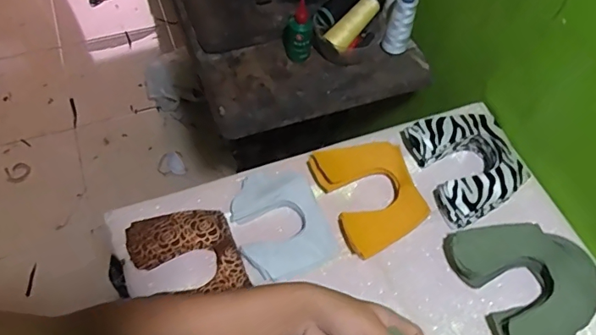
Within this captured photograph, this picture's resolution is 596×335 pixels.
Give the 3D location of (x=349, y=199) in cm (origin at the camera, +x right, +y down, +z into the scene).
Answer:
(7.4, 4.6, 69.1)

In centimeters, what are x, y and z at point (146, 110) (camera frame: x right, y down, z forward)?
(-53.9, -20.4, 171.2)

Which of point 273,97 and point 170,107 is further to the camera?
point 170,107

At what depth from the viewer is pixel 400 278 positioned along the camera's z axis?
645 mm

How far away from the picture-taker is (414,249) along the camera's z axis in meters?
0.668

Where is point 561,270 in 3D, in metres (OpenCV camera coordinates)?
(0.344, 0.134, 0.627)

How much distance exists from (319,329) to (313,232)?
0.824ft

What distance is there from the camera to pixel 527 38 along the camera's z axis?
0.697m

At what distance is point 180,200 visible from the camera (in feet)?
2.243

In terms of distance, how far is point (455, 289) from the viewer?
637 mm

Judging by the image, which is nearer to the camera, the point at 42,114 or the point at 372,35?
the point at 372,35

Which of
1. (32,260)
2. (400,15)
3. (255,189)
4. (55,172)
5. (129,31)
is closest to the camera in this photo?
(255,189)

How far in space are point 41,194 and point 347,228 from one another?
49.31 inches

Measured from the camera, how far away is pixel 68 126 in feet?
5.642

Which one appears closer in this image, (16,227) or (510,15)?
(510,15)

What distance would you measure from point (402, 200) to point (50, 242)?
3.991ft

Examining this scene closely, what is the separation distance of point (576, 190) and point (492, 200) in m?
0.108

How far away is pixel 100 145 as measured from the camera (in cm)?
163.4

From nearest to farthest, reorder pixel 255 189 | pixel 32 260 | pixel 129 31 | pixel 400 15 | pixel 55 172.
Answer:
pixel 255 189 < pixel 400 15 < pixel 32 260 < pixel 55 172 < pixel 129 31

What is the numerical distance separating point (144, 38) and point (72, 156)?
0.609 metres

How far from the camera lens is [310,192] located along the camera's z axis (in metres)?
0.681

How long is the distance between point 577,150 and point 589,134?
28mm

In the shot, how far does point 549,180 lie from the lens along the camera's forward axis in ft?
2.238
